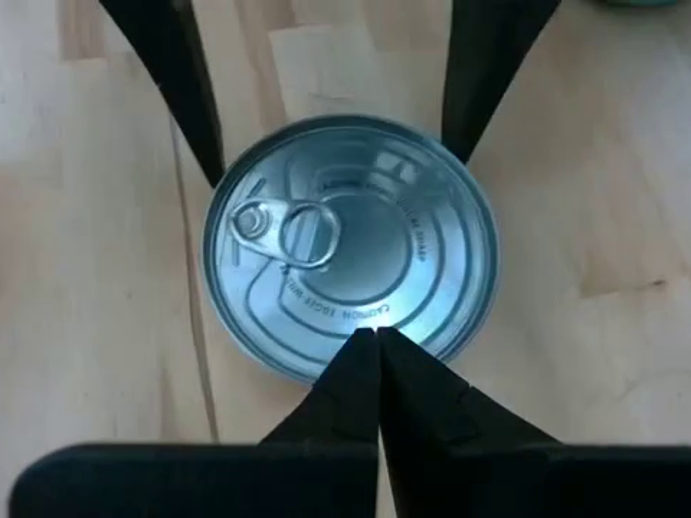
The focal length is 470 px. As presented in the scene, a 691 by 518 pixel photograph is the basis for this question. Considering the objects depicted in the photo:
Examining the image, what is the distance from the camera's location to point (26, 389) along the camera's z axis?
0.143 m

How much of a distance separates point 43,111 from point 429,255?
0.526 feet

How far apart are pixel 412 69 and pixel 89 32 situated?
138 mm

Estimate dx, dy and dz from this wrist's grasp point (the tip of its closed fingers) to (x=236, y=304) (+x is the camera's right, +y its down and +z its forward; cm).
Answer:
(-3.8, -0.8, 1.8)

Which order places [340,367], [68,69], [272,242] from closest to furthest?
[340,367] → [272,242] → [68,69]

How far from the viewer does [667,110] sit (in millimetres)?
199

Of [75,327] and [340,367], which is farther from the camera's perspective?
[75,327]

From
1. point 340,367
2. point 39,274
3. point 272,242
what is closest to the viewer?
point 340,367

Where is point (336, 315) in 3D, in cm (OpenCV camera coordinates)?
(-0.3, 1.6, 13.0)

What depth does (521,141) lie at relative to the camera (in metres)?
0.189

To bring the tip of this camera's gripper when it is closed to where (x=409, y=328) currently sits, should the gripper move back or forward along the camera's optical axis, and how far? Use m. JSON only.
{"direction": "forward", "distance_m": 0.020}

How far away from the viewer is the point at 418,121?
0.190 meters

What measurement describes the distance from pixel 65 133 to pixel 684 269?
0.786ft

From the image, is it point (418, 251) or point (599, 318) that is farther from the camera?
point (599, 318)

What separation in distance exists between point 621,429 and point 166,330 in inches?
6.01

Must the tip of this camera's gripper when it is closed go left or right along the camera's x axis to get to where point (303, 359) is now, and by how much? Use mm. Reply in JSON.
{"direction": "left", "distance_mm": 19}

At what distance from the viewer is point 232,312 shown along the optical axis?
12.6 centimetres

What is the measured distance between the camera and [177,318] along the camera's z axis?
6.09 inches

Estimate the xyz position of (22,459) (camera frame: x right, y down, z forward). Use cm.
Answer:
(-9.8, 6.1, 13.6)

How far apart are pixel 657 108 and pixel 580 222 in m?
0.069

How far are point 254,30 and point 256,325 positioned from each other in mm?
140

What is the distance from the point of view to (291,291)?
0.132 m

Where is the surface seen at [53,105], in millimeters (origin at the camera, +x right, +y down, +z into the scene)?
(-116, -61, 181)

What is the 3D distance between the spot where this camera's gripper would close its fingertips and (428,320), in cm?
2.6

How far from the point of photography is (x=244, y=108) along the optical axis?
0.186 m

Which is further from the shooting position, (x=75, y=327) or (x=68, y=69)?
(x=68, y=69)

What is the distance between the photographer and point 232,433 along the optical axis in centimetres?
14.3
